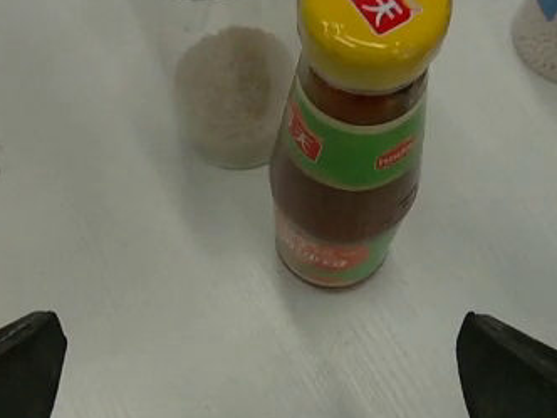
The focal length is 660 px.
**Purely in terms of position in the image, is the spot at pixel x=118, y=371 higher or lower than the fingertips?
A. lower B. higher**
A.

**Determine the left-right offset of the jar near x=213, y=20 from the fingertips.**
14 millimetres to the left

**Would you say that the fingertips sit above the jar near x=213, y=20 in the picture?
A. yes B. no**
B.

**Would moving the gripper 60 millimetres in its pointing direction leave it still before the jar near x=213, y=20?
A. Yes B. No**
A.

